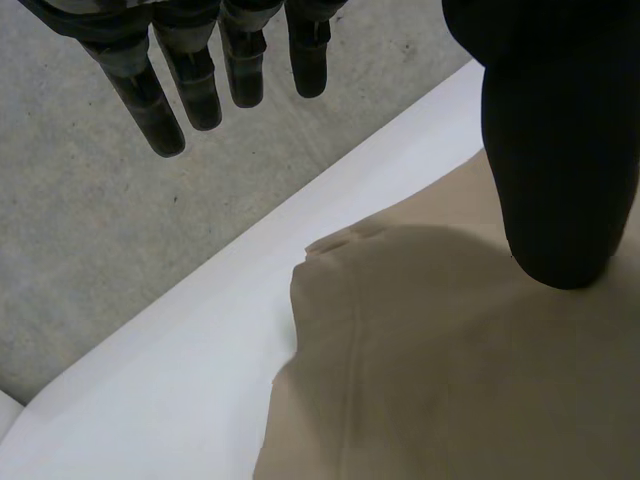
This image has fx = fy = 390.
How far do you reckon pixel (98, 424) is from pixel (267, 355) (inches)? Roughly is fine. That's roughly 8 in.
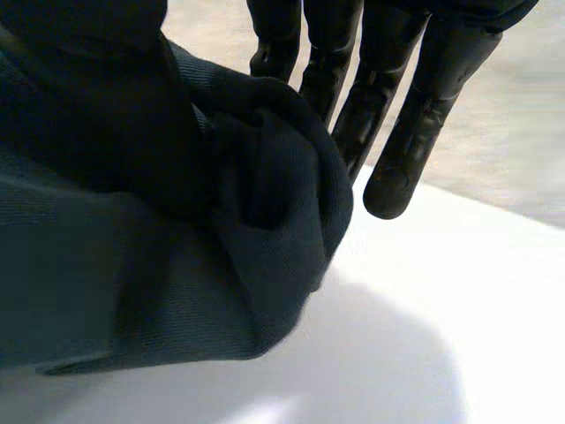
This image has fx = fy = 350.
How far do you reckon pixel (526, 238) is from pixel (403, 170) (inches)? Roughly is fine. That's roughly 11 in.
